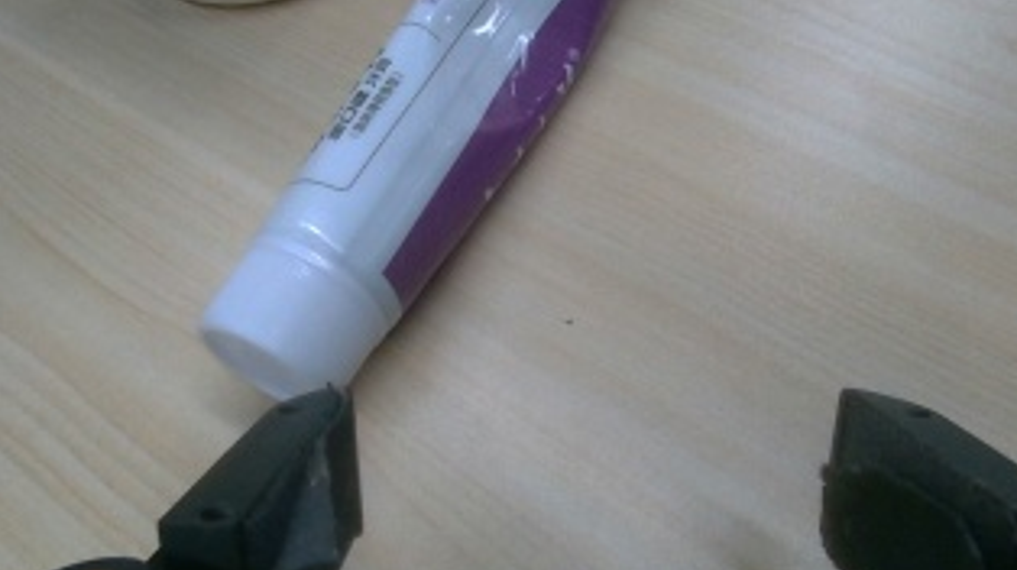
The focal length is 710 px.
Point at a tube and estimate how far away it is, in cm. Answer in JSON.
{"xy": [455, 98], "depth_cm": 14.0}
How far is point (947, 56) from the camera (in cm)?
17.9
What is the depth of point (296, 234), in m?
0.120
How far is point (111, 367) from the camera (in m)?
0.145
